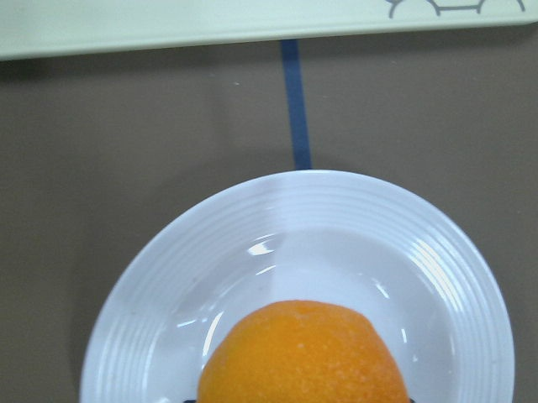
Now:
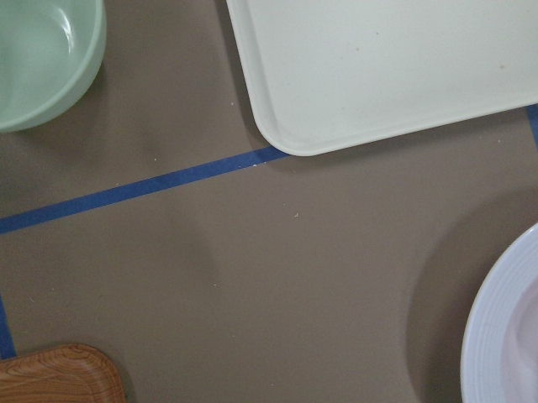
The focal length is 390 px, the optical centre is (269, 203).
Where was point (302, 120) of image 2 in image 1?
out of view
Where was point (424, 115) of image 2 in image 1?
[125, 32]
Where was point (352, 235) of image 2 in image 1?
[9, 178]
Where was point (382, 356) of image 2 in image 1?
[33, 336]
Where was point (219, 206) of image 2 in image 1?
out of view
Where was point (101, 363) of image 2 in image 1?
out of view
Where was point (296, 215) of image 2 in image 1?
out of view
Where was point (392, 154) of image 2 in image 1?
[77, 78]
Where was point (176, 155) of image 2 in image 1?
out of view
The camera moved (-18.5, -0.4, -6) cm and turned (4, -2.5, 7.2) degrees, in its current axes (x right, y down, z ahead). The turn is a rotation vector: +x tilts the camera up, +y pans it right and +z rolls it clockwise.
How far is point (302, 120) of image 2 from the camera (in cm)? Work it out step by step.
In image 1: out of view, so can't triangulate
Depth by eye ≈ 26.9 cm
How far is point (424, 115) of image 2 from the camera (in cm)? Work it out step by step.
In image 1: (125, 32)
Lens distortion: small
Without the rotation = (125, 32) rotated by (-4, 2.5, -7.2) degrees = (130, 83)
Parallax in x = 130 − 424 = -294 px
Pixels from centre = 130 − 269 = -139 px
Depth = (focal length × move right − pixels from centre × move ahead) ÷ parallax = (390 × (-18.5) − (-139) × (-6)) ÷ (-294) = (-7215 − 834) ÷ (-294) = -8049 ÷ (-294) = 27.4 cm
